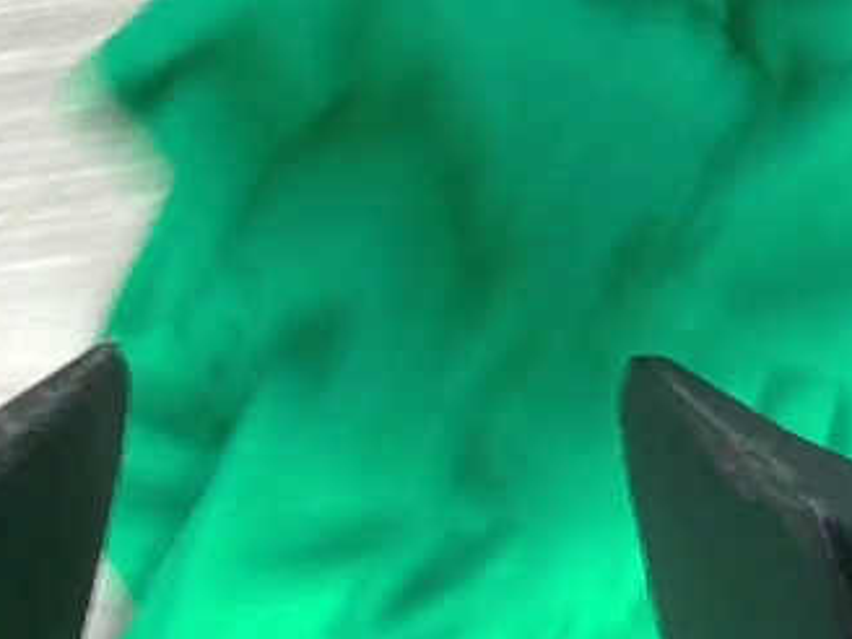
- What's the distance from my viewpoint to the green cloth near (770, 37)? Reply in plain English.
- About 21 centimeters from the camera.
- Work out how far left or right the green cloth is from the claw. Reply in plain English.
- Approximately 8 centimeters right.
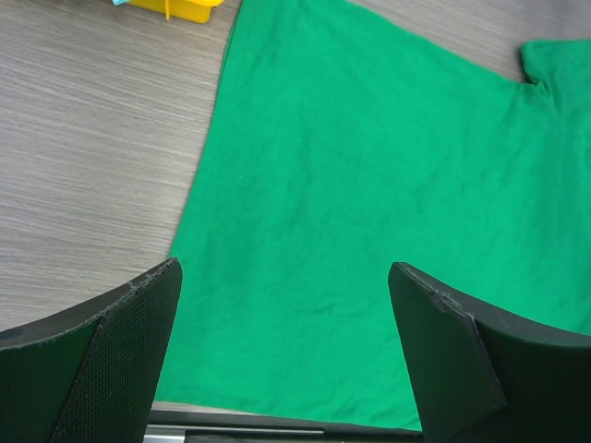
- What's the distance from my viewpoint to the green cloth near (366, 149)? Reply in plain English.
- About 40 centimeters from the camera.
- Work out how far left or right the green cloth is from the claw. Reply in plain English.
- Approximately 8 centimeters right.
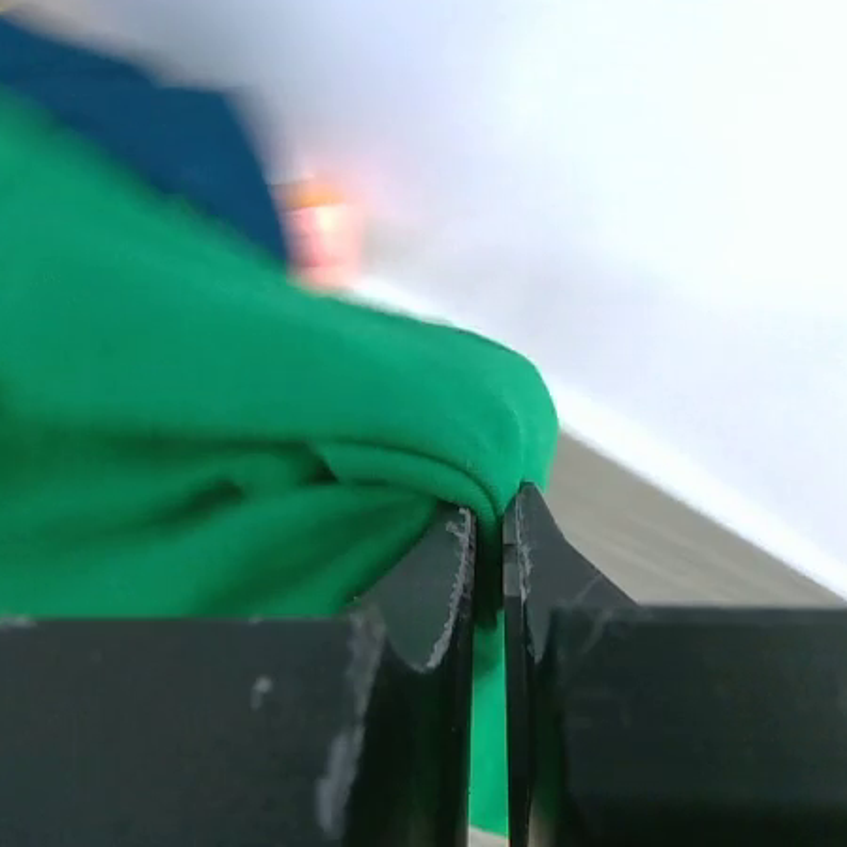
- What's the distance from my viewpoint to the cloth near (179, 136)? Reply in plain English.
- About 42 centimeters from the camera.
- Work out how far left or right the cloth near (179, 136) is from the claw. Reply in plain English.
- Approximately 19 centimeters left.
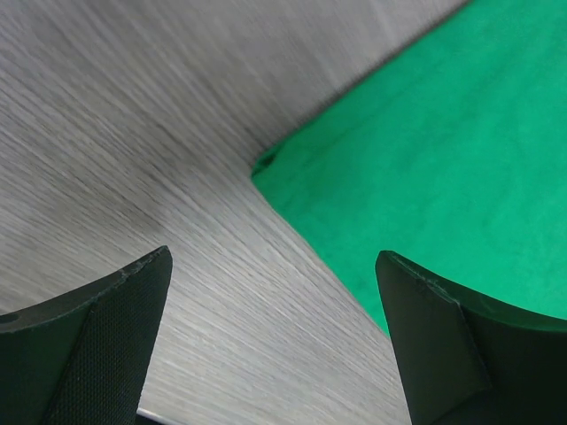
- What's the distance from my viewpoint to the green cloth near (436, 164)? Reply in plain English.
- About 18 centimeters from the camera.
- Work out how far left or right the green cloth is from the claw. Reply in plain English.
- Approximately 8 centimeters right.
